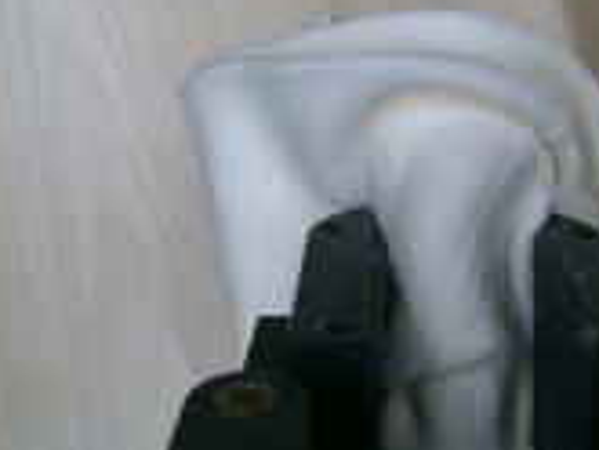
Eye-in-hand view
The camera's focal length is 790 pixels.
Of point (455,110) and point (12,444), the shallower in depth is point (455,110).
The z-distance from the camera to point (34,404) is 194 millimetres.
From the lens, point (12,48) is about 196 millimetres away.
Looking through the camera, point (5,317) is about 195 millimetres away.
